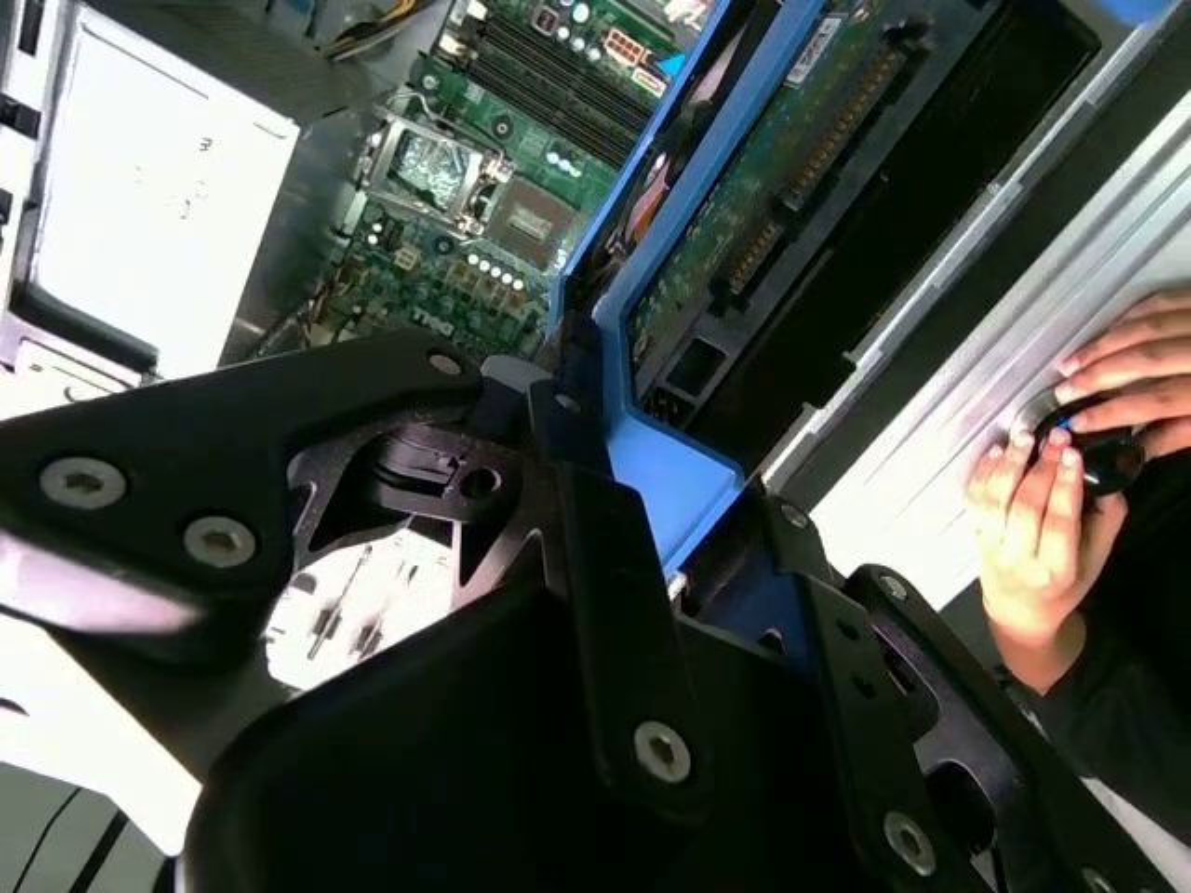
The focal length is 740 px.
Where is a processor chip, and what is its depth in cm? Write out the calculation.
Position in the image: (531, 222)
Endpoints: (500, 206), (561, 241)
Apparent span = √((561 - 500)² + (241 - 206)²) = 70 px
Physical span ≈ 4.0 cm
Distance = focal length × physical span / apparent span = 740 × 4.0 / 70 = 42.3 cm
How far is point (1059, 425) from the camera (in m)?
0.472
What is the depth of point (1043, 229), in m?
0.266
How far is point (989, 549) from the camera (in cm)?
51.0
